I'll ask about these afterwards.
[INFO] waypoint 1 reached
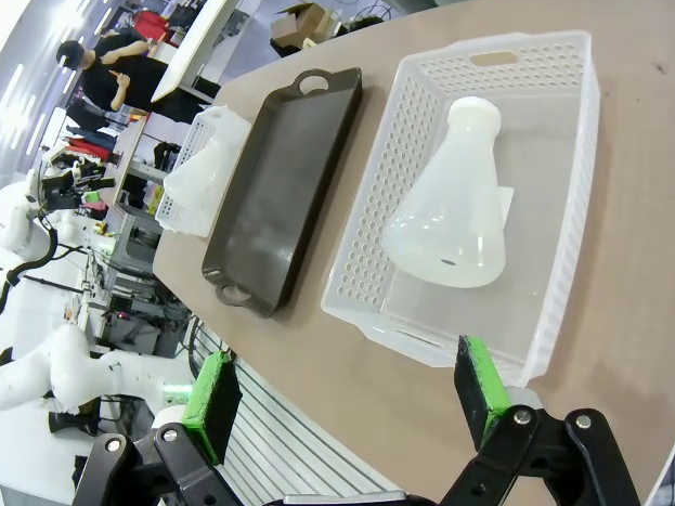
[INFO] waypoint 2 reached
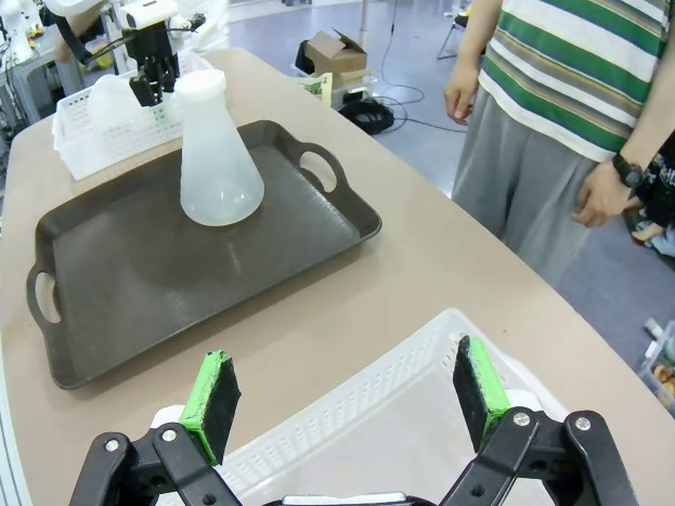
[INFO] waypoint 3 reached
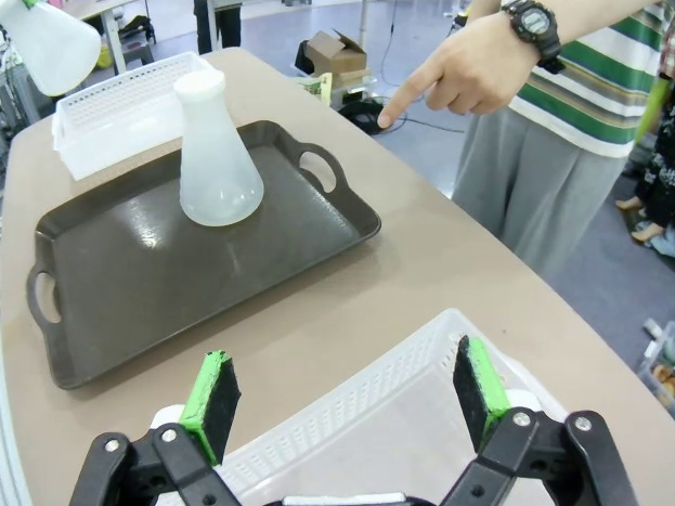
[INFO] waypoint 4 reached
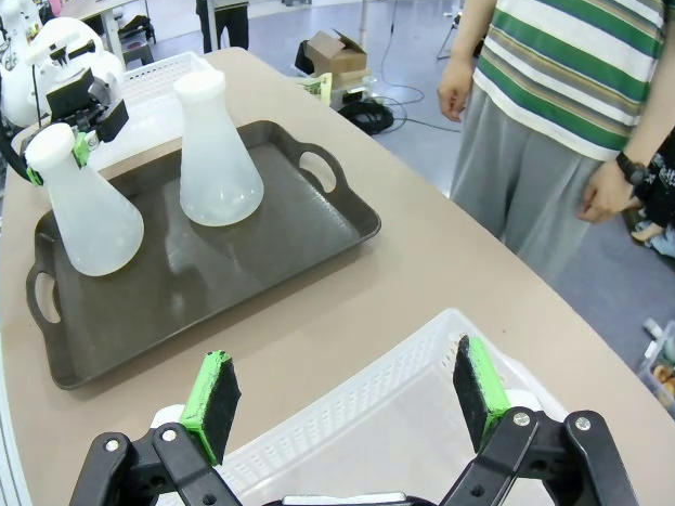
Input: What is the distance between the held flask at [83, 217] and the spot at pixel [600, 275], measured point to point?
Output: roughly 188.4 centimeters
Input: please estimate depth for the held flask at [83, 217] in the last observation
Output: About 34.5 centimeters from the camera.
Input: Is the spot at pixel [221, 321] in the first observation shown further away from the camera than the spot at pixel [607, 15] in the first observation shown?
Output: Yes.
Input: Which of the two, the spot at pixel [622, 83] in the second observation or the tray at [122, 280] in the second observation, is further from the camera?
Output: Looks like the spot at pixel [622, 83] in the second observation.
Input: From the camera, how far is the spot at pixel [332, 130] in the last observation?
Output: Roughly 60.5 centimeters.
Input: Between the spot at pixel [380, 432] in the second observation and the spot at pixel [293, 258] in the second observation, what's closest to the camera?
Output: I'd say the spot at pixel [380, 432] in the second observation.
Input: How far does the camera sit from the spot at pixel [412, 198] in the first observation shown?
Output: 32.4 centimeters from the camera.
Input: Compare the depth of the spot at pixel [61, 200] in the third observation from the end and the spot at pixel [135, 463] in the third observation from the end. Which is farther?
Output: The more distant is the spot at pixel [61, 200] in the third observation from the end.
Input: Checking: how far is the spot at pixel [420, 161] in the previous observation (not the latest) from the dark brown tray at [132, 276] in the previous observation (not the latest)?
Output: About 183.6 centimeters.
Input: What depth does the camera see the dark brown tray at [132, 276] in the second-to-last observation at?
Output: Estimated at 40.4 centimeters.
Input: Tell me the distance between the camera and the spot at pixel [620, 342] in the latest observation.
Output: It's 128.9 centimeters away.
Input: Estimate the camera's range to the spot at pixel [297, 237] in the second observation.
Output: 44.6 centimeters from the camera.
